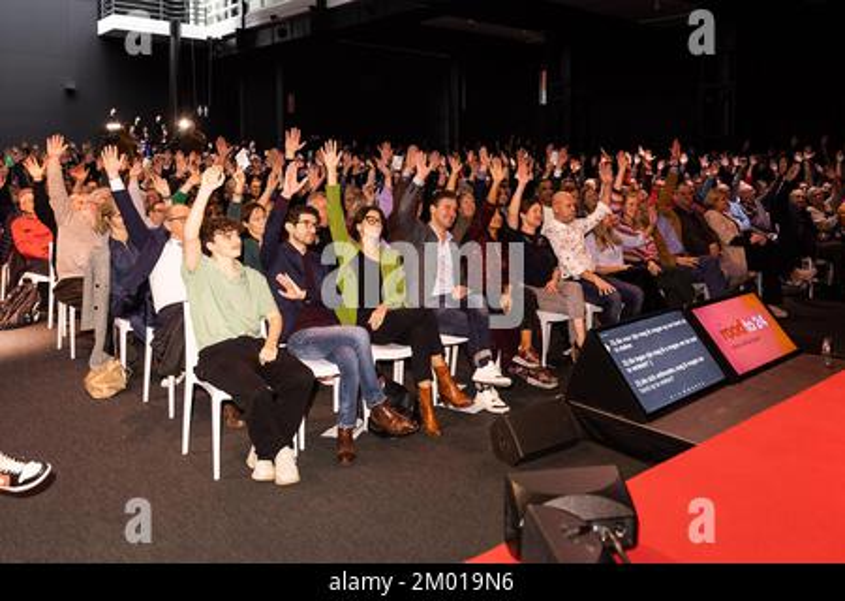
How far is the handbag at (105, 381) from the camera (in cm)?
456.2
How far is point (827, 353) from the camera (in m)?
3.386
